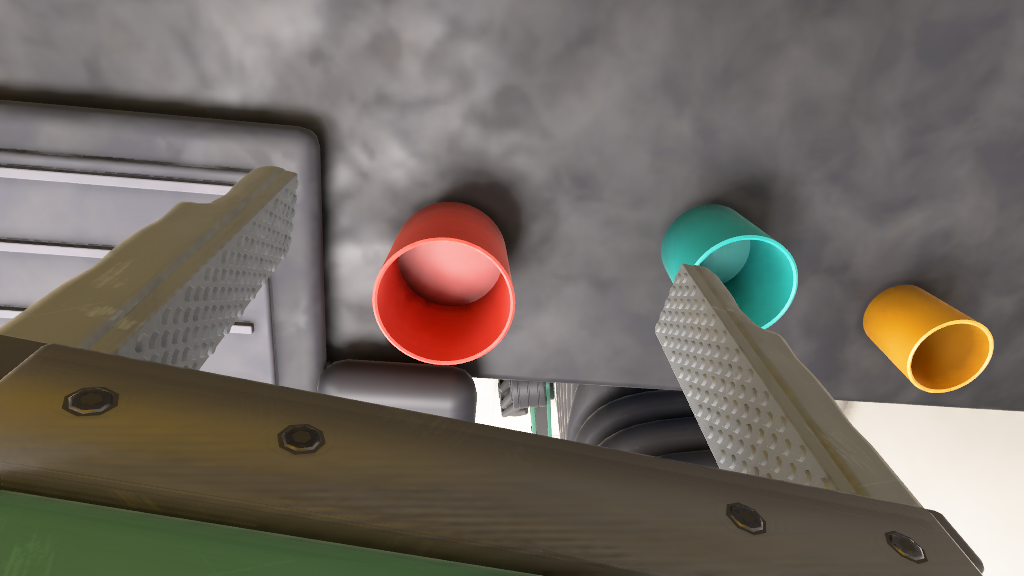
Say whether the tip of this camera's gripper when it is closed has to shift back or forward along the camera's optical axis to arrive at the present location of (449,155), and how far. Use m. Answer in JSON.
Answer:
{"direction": "forward", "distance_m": 0.214}

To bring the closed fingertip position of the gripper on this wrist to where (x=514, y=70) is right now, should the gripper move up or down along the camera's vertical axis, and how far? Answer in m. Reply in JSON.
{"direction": "up", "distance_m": 0.120}

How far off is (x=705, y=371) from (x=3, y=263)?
0.417 m

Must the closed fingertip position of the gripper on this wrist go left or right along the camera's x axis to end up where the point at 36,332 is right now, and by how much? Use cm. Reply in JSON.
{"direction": "left", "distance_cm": 5.8}

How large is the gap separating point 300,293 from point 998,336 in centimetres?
49.7

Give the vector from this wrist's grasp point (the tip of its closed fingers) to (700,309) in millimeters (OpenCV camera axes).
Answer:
(56, 15, -18)

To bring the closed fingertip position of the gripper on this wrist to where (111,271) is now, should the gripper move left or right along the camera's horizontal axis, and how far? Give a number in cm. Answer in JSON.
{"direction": "left", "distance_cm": 5.9}

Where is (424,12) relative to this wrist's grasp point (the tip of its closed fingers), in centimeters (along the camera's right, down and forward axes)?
(-4.3, -14.8, 17.8)

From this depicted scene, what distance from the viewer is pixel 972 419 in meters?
1.165

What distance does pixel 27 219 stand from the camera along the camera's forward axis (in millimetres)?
370

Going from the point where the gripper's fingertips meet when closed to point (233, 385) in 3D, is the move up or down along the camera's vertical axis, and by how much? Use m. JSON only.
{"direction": "down", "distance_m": 0.020}

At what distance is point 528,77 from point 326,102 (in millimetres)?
122

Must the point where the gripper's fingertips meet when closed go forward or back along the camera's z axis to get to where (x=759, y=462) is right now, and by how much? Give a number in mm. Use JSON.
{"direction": "back", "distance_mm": 60}

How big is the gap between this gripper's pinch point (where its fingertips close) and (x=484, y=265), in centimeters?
23.7

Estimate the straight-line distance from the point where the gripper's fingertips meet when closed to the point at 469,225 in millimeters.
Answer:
189

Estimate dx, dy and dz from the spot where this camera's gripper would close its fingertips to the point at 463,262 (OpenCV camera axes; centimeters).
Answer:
(-2.5, -0.8, 23.5)

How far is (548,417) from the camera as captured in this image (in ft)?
4.005

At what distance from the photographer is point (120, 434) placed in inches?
2.40

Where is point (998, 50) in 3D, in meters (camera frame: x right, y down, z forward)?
(0.293, -0.143, 0.384)

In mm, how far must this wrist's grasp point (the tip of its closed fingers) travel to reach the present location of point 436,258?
237
